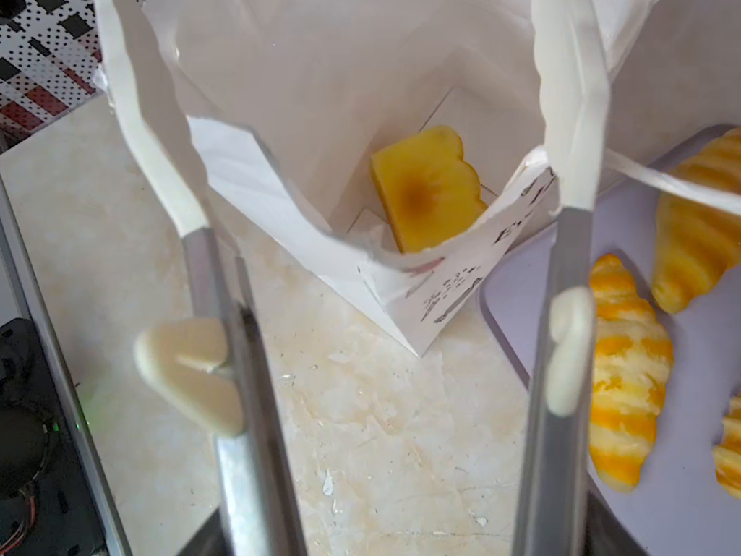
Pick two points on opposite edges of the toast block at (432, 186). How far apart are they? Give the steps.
True size ≈ 7.2 cm
Edge pixels: (383, 206), (475, 170)
Apparent size = sqrt((475 - 383)^2 + (206 - 170)^2) = 99 px
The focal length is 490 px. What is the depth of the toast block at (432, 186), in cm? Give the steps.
Depth = focal length * true size / apparent size = 490 * 7.2 / 99 = 35.6 cm
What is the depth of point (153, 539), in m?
0.375
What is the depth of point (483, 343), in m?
0.390
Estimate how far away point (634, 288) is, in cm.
36.6
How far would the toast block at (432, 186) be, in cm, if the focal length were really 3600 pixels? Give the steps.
Depth = focal length * true size / apparent size = 3600 * 7.2 / 99 = 261.8 cm
